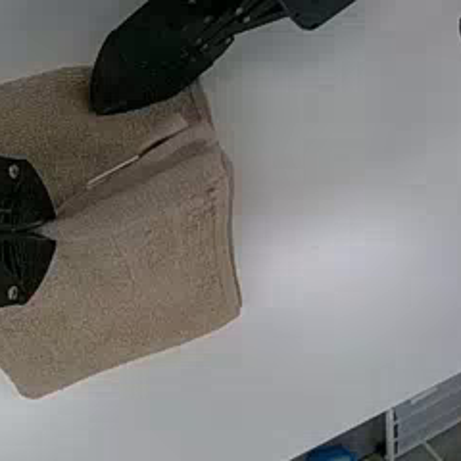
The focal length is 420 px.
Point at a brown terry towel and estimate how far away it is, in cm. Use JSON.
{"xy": [139, 292], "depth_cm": 29.8}
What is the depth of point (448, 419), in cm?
198.5
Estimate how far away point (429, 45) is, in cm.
35.1
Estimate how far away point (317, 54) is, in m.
0.32
